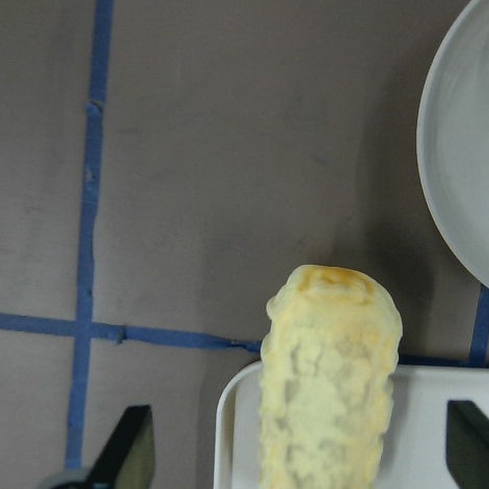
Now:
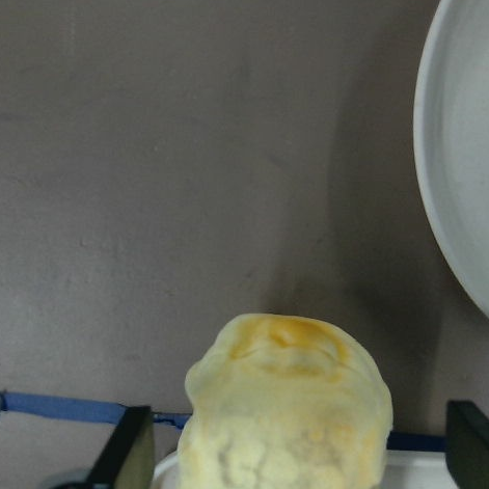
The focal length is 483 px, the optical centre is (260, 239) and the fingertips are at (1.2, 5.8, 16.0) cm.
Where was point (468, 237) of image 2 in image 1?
[454, 214]
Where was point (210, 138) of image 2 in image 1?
[273, 145]
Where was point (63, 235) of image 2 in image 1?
[169, 214]
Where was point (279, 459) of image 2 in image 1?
[330, 354]
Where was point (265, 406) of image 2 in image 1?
[321, 320]
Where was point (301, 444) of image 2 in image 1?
[345, 344]
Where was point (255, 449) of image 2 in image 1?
[315, 348]
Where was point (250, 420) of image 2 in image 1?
[312, 330]
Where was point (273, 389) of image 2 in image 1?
[326, 310]
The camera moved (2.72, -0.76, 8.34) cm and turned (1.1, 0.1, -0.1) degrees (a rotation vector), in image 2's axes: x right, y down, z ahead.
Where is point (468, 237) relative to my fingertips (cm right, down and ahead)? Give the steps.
Same point in image 1: (454, 214)
Lens distortion: small, but the shift is too small to rely on once the turn is undone
Depth by eye ≈ 18.4 cm
Right of the camera = (x - centre x) × depth / focal length = (468 - 260) × 18.4 / 483 = 7.9 cm
Down from the camera = (y - centre y) × depth / focal length = (237 - 239) × 18.4 / 483 = -0.1 cm
From the fingertips = (right, down, depth) - fingertips = (7.9, -0.1, 18.4) - (1.2, 5.8, 16.0) = (6.7, -5.9, 2.4) cm
If I closed now, would that point be between the fingertips? no
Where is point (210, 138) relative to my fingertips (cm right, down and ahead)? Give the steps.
Same point in image 1: (273, 145)
Lens distortion: small
Without the rotation = (273, 145) rotated by (-1.1, -0.1, 0.1) degrees = (272, 155)
Shift in x = 272 - 210 = 62 px
Pixels from centre = 272 - 260 = 12 px
Depth = (focal length × move right - pixels from centre × move ahead) / shift = (483 × 2.72 - 12 × 8.34) / 62 = (1313.76 - 100.08) / 62 = 1213.68 / 62 = 19.6 cm
Right of the camera = (x - centre x) × depth / focal length = (210 - 260) × 19.6 / 483 = -2.0 cm
Down from the camera = (y - centre y) × depth / focal length = (138 - 239) × 19.6 / 483 = -4.1 cm
From the fingertips = (right, down, depth) - fingertips = (-2.0, -4.1, 19.6) - (1.2, 5.8, 16.0) = (-3.2, -9.9, 3.6) cm
If I closed now, would that point be between the fingertips? no
